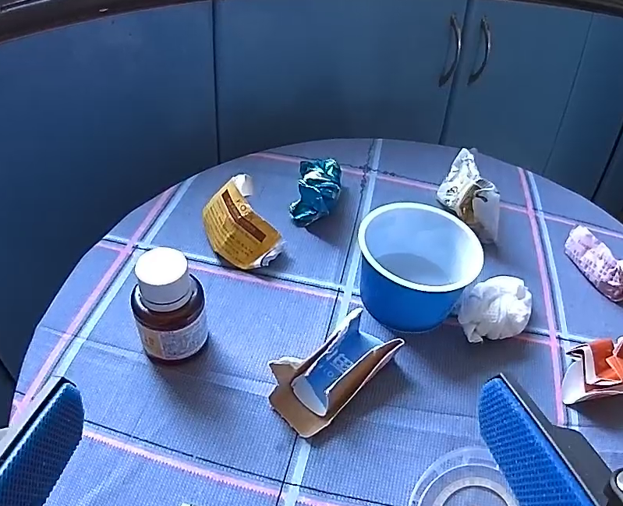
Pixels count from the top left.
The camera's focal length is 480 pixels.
[request] Need depth of the spot at pixel (260, 366) from the camera.
[reply] 29.5 centimetres
[request] Range to the spot at pixel (385, 413)?
[reply] 27.8 centimetres
[request] what's the real distance the spot at pixel (354, 281) to the spot at pixel (260, 366)
[reply] 10.2 centimetres
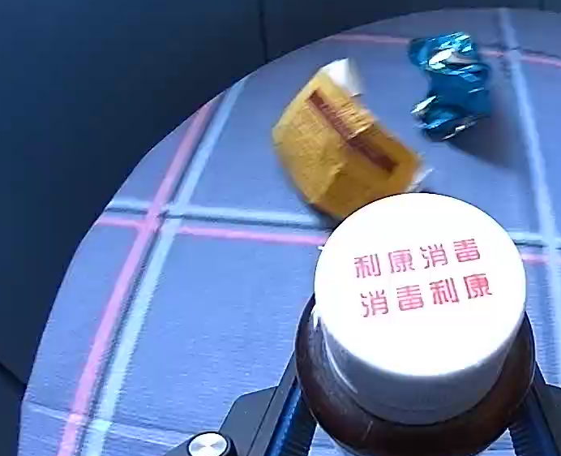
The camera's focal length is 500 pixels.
[request] Need depth of the spot at pixel (492, 309) from the camera.
[reply] 6.0 centimetres
[request] Range to the spot at pixel (237, 18)?
[reply] 37.5 centimetres
[request] what's the real distance the spot at pixel (362, 387) to the spot at pixel (396, 66)
[reply] 24.7 centimetres
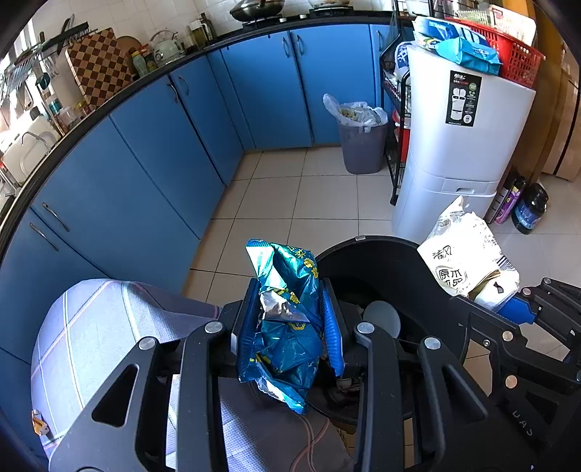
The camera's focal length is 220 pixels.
[request] Need depth of the spot at pixel (378, 290) from the camera.
[reply] 35.6 centimetres
[request] Range to the spot at pixel (112, 154)?
[reply] 49.9 centimetres
[request] what's the real distance the spot at pixel (112, 154) to the spot at pixel (459, 187)
[reply] 105.5 centimetres
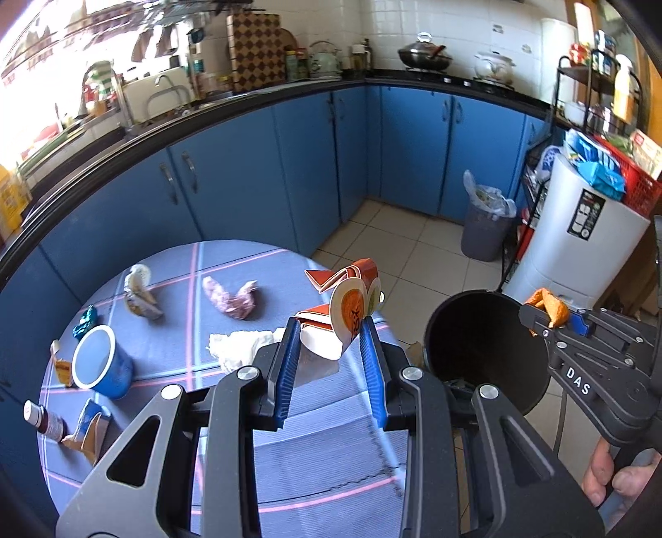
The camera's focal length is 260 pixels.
[request] Need depth of the spot at pixel (512, 248) from the camera.
[reply] 99.5 centimetres
[request] Range to the spot at pixel (305, 479)?
[reply] 15.5 centimetres
[request] what's the real distance the spot at pixel (401, 292) to the spot at pixel (305, 479)
[reply] 96.5 centimetres
